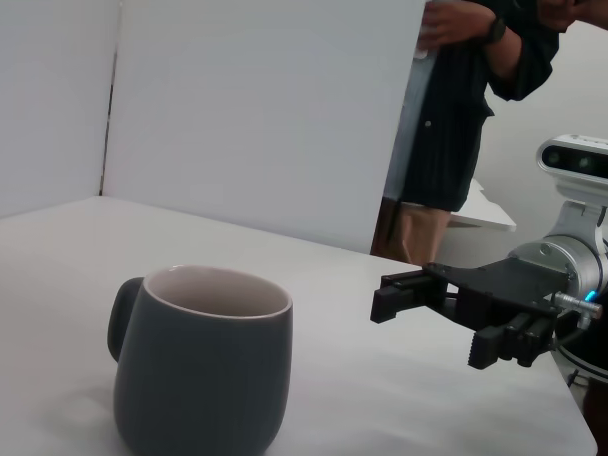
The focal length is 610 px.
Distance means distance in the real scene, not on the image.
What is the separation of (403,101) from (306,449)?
0.535 meters

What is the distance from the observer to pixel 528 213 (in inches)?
70.18

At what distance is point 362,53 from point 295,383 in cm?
48.2

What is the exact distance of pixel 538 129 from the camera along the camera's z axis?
68.64 inches

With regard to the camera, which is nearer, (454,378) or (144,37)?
(454,378)

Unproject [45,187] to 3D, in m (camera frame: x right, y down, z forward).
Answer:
(-0.315, -0.049, 0.749)

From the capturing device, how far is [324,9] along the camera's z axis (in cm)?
76.2

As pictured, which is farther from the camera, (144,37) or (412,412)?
(144,37)

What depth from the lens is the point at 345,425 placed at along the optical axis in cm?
37.8

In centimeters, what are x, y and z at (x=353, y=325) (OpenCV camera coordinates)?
(4.5, 8.9, 55.2)

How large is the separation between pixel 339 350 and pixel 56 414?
226mm

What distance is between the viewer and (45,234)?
0.664 m

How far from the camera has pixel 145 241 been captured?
27.62 inches

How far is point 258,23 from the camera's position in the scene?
0.782 metres

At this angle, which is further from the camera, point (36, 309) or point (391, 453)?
point (36, 309)

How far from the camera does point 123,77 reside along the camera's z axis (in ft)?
2.742

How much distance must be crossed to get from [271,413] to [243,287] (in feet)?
0.264
